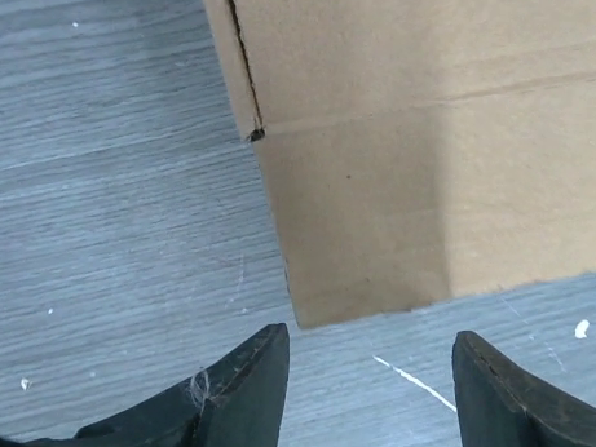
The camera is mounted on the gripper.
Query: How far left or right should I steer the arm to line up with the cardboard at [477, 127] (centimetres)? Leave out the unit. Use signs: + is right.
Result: 2.9
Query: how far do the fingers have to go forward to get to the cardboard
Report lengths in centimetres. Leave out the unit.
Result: 3.0
